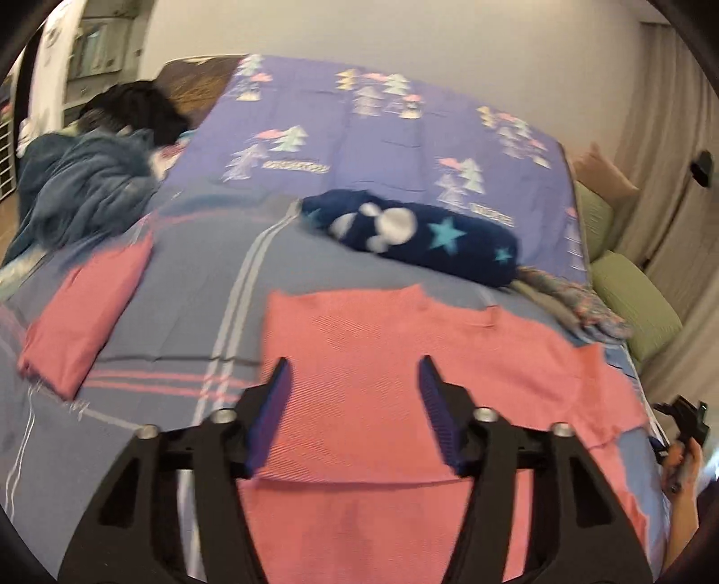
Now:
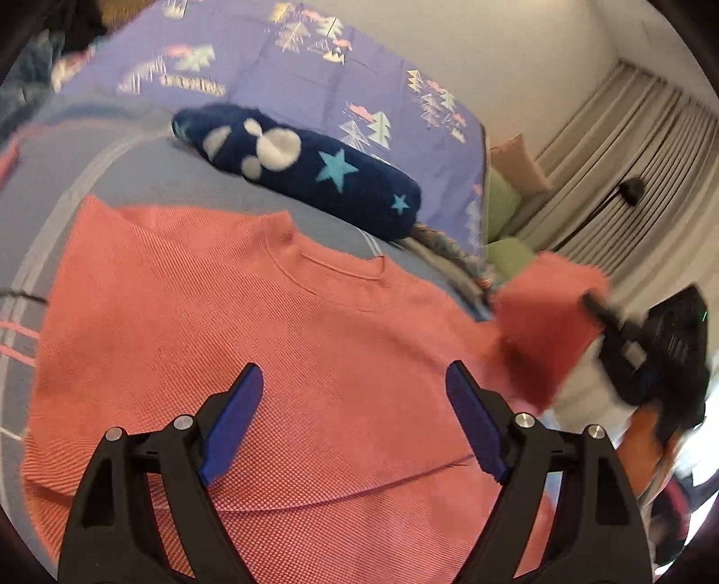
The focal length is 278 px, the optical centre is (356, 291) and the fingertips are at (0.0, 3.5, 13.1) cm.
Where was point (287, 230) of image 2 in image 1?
[421, 300]
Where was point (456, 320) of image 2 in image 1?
[557, 349]
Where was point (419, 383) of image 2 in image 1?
[525, 407]
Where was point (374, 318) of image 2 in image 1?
[488, 357]
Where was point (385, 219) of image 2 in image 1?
[492, 270]
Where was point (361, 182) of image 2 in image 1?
[468, 243]
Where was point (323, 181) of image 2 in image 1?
[436, 248]
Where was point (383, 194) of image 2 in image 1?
[488, 251]
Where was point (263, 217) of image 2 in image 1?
[402, 292]
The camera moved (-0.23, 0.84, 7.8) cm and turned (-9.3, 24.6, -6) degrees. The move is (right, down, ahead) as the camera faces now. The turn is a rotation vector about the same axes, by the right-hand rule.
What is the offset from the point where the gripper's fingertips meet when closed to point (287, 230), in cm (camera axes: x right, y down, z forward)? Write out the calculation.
Same point in image 1: (421, 300)
Lens distortion: too large to triangulate
Estimated depth ~ 20.5 cm
Right of the camera ~ -5.3 cm
Down from the camera ~ -4.7 cm
Offset = (right, down, depth) - fingertips = (-5.3, -4.7, 20.5) - (0.0, 3.5, 13.1) = (-5.3, -8.2, 7.4) cm
Between the fingers? no
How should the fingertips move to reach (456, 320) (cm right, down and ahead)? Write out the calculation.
Same point in image 1: (557, 349)
Lens distortion: too large to triangulate
Estimated depth ~ 29.3 cm
Right of the camera ~ 11.1 cm
Down from the camera ~ 3.3 cm
Offset = (right, down, depth) - fingertips = (11.1, 3.3, 29.3) - (0.0, 3.5, 13.1) = (11.1, -0.2, 16.2) cm
Between the fingers? no
